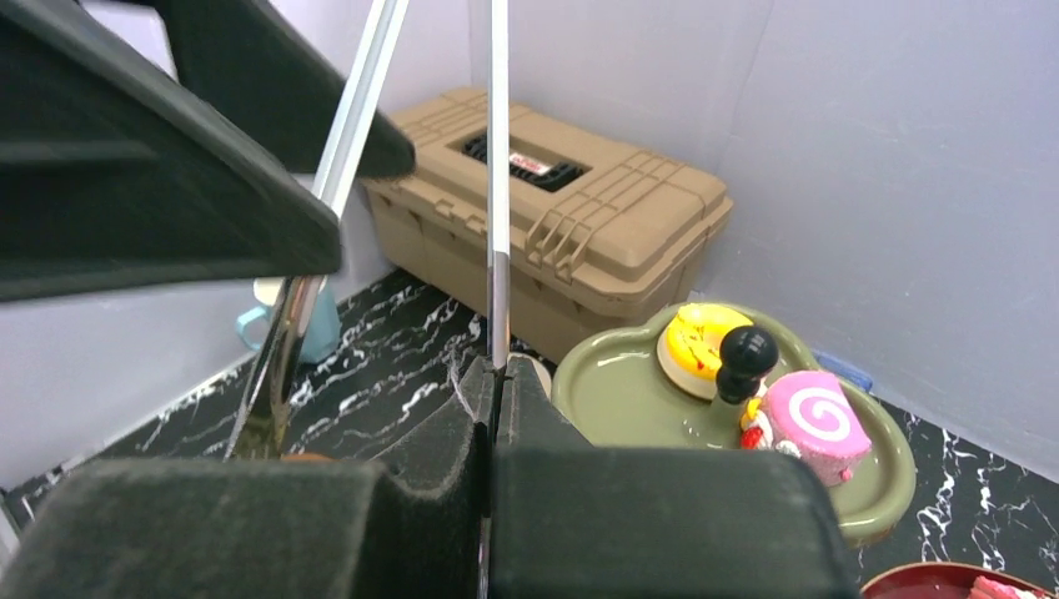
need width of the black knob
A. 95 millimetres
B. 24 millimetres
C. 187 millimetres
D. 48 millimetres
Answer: B
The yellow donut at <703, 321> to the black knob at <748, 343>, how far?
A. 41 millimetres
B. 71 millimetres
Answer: B
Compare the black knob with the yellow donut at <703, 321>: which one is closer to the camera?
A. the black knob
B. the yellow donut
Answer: A
